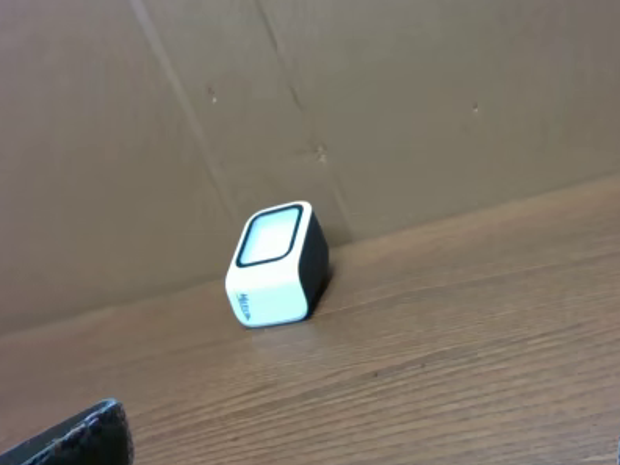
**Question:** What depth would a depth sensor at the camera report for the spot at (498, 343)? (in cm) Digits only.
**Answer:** 37.6

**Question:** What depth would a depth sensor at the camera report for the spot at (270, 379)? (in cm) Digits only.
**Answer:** 46.1

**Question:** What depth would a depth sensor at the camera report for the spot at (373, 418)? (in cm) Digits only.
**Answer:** 36.1

